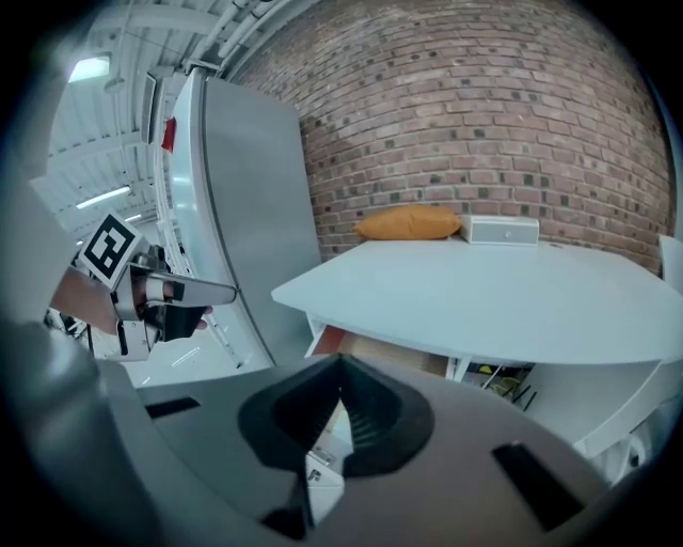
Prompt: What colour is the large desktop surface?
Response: White

Prompt: For this image, is the orange cushion at [409, 222] less than 1000 mm away from the camera? Reply YES or NO.
Response: YES

Prompt: what depth is the point at [259, 199] at
Response: Roughly 556 mm.

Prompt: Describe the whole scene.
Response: A desk stands against a brick wall, with a cushion and a small box with a drawer at its back edge and an open drawer below its top. A tall, smooth grey unit stands to the left of the desk. A gripper's jaws fill the bottom of the view, and another gripper with a black-and-white square marker is held out on the left.

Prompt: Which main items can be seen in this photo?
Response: Desk, cushion, small drawer box, tall cabinet-like unit, brick wall, grippers

Prompt: Next, the distance between the orange cushion at [409, 222] and the point at [443, 204].
Response: Close to 219 mm.

